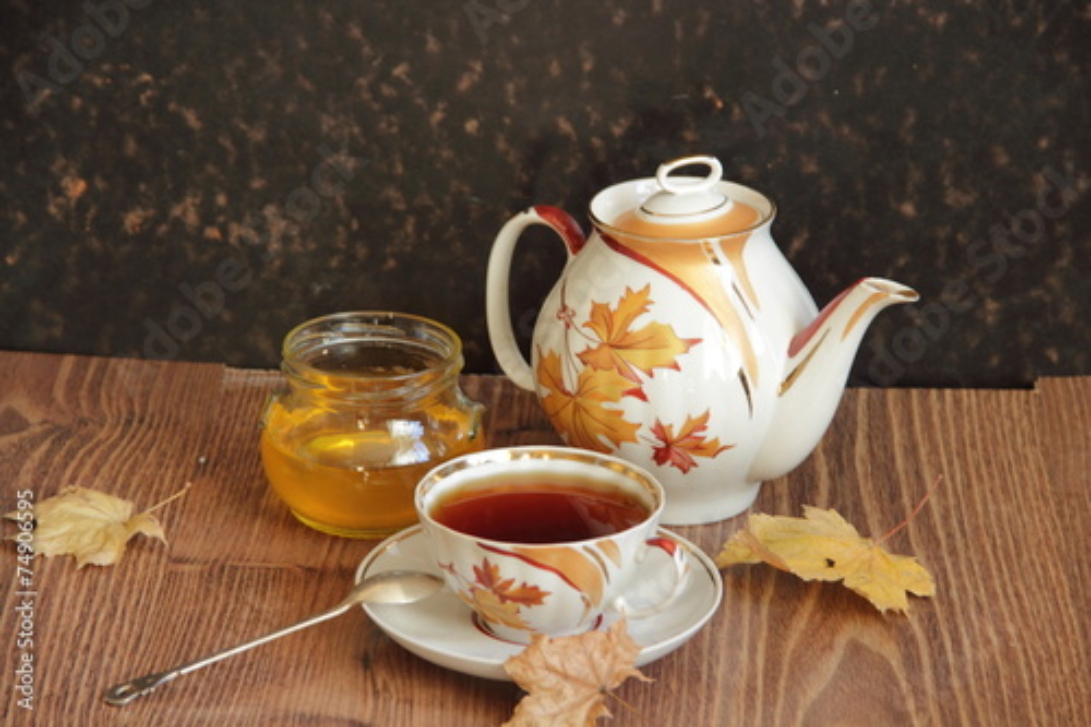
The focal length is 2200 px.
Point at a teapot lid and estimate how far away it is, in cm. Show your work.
Location: (681, 206)
Opposite edges: (592, 206), (771, 204)
Apparent size = √((771 - 592)² + (206 - 204)²) = 179 px
Physical size ≈ 8.2 cm
Depth = focal length · physical size / apparent size = 2200 · 8.2 / 179 = 100.8 cm
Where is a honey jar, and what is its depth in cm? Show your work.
Location: (365, 420)
Opposite edges: (304, 522), (424, 319)
Apparent size = √((424 - 304)² + (522 - 319)²) = 236 px
Physical size ≈ 11.0 cm
Depth = focal length · physical size / apparent size = 2200 · 11.0 / 236 = 102.5 cm
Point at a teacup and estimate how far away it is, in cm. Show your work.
Location: (550, 540)
Opposite edges: (417, 511), (688, 568)
Apparent size = √((688 - 417)² + (568 - 511)²) = 277 px
Physical size ≈ 11.6 cm
Depth = focal length · physical size / apparent size = 2200 · 11.6 / 277 = 92.1 cm
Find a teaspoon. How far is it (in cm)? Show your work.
Location: (361, 592)
Opposite edges: (108, 697), (430, 575)
Apparent size = √((430 - 108)² + (697 - 575)²) = 344 px
Physical size ≈ 14.6 cm
Depth = focal length · physical size / apparent size = 2200 · 14.6 / 344 = 93.4 cm
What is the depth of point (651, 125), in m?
1.122
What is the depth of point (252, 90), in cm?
113.7
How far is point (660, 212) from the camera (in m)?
1.001
